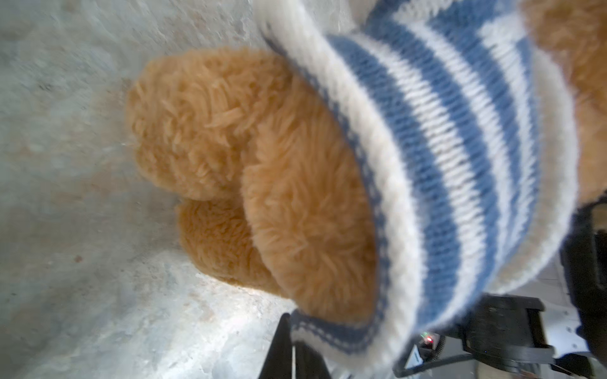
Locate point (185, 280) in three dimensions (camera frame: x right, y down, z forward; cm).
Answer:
(-8.7, 6.0, 17.1)

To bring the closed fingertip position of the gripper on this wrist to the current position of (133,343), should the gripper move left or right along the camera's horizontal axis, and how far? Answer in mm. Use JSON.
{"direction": "left", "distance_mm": 109}

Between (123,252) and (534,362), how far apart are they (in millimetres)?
436

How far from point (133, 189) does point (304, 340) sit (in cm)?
16.2

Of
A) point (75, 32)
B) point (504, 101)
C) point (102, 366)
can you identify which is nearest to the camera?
point (504, 101)

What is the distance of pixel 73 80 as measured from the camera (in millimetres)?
151

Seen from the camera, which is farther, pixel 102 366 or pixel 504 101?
pixel 102 366

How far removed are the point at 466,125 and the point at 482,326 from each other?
0.35 metres

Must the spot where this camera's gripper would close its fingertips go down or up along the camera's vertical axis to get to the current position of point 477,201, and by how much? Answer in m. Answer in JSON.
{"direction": "up", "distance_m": 0.051}

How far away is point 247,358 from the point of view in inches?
7.47

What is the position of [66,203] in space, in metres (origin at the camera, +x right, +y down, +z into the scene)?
(-0.147, 0.001, 0.138)

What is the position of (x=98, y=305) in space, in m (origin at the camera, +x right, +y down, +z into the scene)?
(-0.127, 0.064, 0.138)

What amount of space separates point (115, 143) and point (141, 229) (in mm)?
63

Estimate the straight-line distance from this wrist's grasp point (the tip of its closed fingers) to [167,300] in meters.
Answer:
0.12

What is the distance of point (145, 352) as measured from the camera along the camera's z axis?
14.8cm

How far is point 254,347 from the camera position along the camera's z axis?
0.20 metres

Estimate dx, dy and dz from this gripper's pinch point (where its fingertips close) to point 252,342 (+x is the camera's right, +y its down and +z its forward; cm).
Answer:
(-3.7, 7.0, 10.1)

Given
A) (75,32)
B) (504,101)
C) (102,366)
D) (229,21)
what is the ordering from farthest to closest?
(229,21), (75,32), (102,366), (504,101)

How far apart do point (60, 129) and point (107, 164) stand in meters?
0.03

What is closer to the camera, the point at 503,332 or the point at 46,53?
the point at 46,53

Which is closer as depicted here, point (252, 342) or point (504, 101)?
point (504, 101)

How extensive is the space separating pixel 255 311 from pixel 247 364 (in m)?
0.04

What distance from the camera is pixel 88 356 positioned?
132 mm

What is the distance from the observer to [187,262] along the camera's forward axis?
0.17 m

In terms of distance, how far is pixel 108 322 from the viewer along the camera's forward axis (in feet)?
0.46

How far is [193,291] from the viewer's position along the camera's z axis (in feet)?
0.57

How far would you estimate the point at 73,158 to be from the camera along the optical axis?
14.3 centimetres
